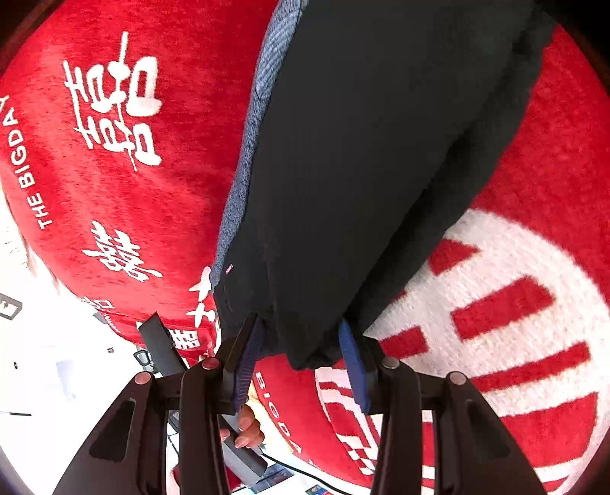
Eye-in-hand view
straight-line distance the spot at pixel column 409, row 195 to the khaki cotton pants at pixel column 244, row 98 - not in view
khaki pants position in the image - no khaki pants in this image
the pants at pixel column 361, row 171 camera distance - 0.083 m
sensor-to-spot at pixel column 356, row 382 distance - 0.075 m
